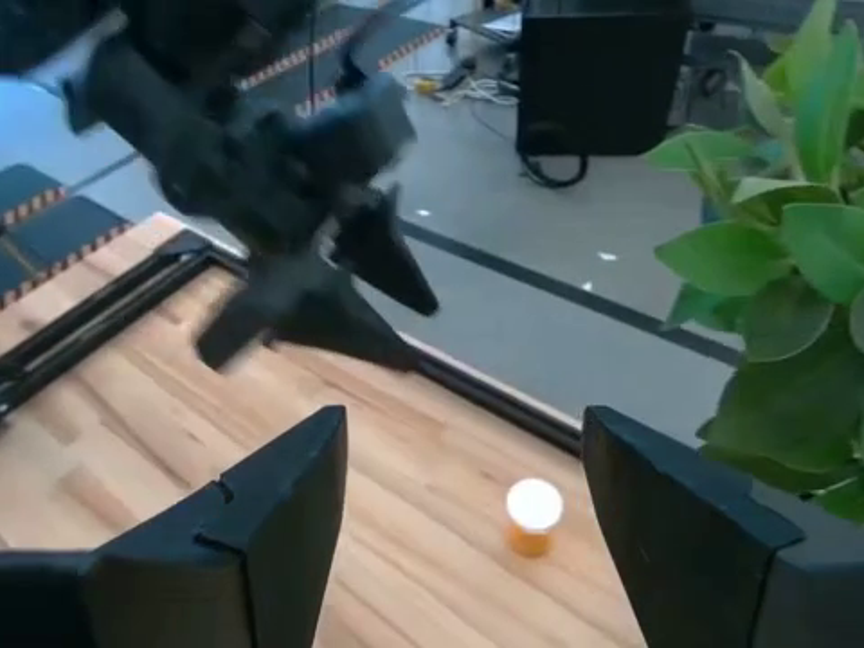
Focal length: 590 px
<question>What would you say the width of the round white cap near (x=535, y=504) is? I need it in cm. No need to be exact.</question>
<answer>5 centimetres</answer>
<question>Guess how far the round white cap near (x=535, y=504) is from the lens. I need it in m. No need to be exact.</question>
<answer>0.48 metres</answer>
